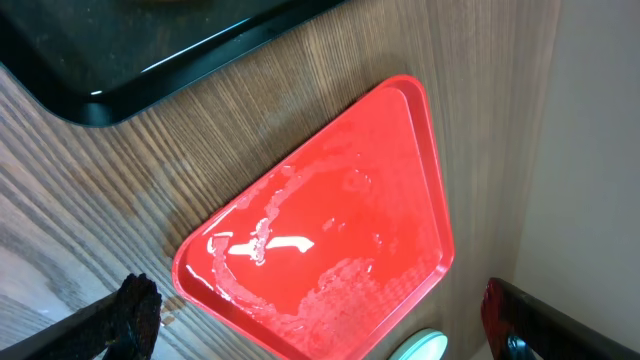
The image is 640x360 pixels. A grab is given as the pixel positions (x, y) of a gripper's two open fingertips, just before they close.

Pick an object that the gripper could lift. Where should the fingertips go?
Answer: [[408, 132], [435, 102]]

